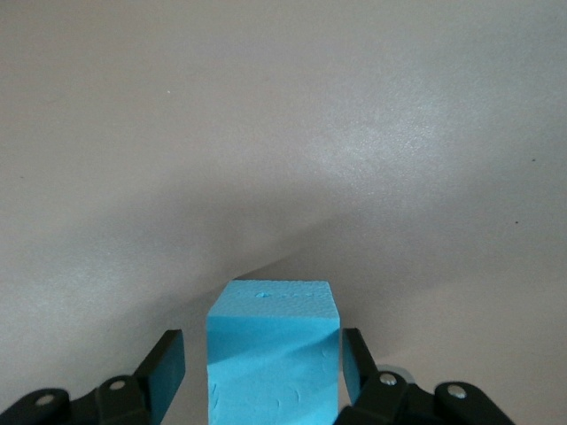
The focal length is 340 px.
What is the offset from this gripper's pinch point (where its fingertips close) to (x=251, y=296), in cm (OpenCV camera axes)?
(-0.7, -1.6, 1.8)

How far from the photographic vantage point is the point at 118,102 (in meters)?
0.206

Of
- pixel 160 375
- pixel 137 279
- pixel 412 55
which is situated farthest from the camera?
pixel 137 279

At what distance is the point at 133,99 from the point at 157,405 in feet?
0.550

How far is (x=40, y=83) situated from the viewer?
208mm

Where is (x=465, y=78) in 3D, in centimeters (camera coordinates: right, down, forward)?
(10.3, -7.7, 19.4)

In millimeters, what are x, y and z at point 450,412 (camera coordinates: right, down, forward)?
(46, 55, 94)

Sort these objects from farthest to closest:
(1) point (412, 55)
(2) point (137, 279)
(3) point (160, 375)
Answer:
1. (2) point (137, 279)
2. (1) point (412, 55)
3. (3) point (160, 375)

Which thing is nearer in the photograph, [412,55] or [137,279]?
[412,55]

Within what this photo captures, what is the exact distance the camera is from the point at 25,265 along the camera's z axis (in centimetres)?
21.8

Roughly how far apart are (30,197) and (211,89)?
13.4 centimetres

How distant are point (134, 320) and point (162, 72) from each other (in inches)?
6.09

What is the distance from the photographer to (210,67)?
0.660 ft

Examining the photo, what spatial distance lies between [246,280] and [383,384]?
0.384ft

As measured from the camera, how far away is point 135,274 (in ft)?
0.704

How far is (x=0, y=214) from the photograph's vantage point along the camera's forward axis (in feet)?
0.710

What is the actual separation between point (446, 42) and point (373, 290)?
0.492 feet

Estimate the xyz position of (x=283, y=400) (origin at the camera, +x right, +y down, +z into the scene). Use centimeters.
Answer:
(-0.1, 8.6, 15.7)

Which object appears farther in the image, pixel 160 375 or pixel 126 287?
pixel 126 287

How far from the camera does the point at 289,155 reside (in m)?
0.203

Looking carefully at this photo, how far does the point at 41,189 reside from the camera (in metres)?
0.213

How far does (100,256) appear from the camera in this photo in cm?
21.5

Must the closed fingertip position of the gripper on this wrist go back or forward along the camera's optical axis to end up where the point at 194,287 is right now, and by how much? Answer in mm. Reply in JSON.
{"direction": "forward", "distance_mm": 49}

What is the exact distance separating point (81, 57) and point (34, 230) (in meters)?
0.112

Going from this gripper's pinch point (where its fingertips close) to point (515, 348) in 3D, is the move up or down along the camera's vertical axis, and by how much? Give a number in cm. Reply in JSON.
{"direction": "down", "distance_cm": 2.2}

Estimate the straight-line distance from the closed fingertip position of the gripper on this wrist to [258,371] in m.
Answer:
0.015

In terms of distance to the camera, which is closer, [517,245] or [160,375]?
[160,375]
